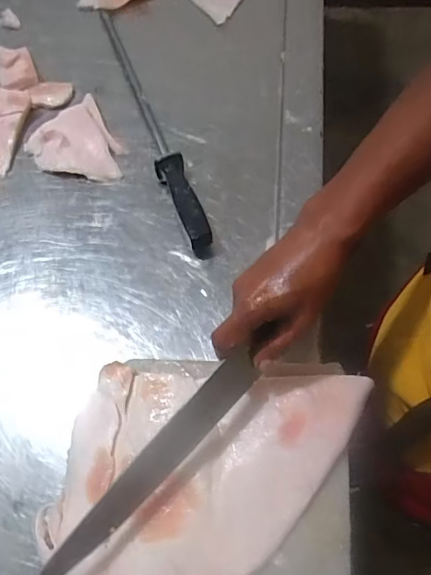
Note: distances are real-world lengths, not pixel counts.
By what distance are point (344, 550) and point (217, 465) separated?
137mm

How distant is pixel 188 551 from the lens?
391 mm

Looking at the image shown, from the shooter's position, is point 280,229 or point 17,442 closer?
point 17,442

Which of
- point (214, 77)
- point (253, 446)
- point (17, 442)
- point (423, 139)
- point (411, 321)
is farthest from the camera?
point (214, 77)

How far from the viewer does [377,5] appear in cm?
180.1

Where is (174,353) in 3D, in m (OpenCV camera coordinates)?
(-0.045, 0.078, 0.523)

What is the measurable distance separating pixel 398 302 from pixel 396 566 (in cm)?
90.1

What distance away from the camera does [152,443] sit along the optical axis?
0.373m

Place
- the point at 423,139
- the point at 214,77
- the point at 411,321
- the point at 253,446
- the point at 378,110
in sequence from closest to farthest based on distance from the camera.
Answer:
the point at 423,139 → the point at 253,446 → the point at 411,321 → the point at 214,77 → the point at 378,110

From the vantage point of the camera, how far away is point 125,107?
2.161 ft

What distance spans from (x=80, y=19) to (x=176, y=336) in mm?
490

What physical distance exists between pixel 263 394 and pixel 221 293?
5.73 inches

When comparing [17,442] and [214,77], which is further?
[214,77]

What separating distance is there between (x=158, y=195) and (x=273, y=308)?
0.938 feet

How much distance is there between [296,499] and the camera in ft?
1.337

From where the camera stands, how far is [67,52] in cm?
70.2

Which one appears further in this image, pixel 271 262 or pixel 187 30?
pixel 187 30

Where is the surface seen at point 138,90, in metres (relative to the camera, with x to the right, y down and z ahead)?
(-0.100, -0.250, 0.665)

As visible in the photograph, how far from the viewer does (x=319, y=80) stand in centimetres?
64.4

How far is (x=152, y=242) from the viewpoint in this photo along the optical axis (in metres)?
0.572

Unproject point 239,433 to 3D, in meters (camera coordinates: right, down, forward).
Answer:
(0.023, 0.143, 0.437)

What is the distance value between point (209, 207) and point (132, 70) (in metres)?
0.233

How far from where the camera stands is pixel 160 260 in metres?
0.563
